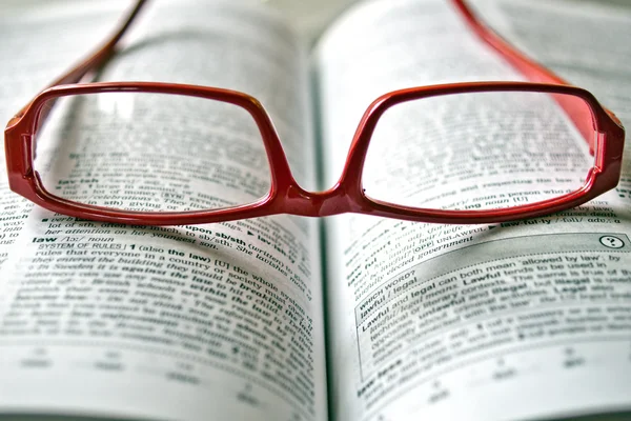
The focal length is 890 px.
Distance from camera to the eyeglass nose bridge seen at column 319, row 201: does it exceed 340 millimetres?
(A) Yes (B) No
B
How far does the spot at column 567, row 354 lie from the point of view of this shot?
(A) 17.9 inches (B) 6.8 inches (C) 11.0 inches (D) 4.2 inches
B
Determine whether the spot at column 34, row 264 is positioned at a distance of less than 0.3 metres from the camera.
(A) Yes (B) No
A
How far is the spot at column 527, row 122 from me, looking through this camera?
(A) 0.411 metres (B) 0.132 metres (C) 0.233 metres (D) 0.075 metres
C
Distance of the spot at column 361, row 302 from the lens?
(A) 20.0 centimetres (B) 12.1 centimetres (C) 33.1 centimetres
A
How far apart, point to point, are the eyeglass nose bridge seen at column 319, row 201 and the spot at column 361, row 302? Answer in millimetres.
25 millimetres
